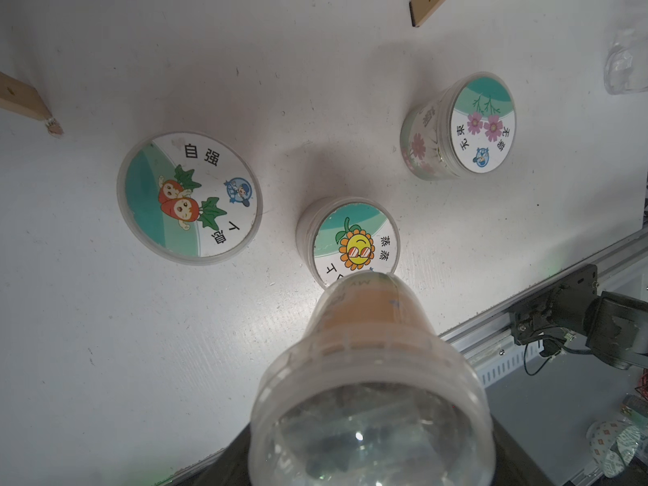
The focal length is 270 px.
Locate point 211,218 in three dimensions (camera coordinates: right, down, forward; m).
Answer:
(-0.075, -0.015, 0.200)

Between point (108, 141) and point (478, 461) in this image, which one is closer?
point (478, 461)

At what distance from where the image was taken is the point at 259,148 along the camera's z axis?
0.280m

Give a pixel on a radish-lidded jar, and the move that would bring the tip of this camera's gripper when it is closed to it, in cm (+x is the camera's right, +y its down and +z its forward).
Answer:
[189,197], offset (-9.9, -8.3, 10.4)

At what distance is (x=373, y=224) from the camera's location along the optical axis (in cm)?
23.3

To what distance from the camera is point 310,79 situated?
0.282m

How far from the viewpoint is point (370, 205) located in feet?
0.754

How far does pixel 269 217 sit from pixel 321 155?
82mm

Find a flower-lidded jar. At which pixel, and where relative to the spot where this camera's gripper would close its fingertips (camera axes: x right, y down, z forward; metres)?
[481,124], offset (0.134, -0.160, 0.151)

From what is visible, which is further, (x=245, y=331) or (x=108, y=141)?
(x=245, y=331)

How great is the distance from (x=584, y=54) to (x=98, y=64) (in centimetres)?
56.4

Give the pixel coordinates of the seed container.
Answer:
[366,379]

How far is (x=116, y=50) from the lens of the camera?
246mm

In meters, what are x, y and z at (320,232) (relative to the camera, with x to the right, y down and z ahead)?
(-0.001, -0.007, 0.223)

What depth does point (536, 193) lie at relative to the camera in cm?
37.9

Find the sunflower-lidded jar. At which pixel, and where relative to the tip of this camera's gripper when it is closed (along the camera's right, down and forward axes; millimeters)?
(356,242), offset (17, -56, 141)

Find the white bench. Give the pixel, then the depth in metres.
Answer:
[72,336], 0.271 metres

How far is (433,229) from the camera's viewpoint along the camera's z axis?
1.137 ft

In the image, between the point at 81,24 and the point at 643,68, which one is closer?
the point at 81,24

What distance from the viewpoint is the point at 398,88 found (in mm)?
304

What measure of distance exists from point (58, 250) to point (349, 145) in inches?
10.78

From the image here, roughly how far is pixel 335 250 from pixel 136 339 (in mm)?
213
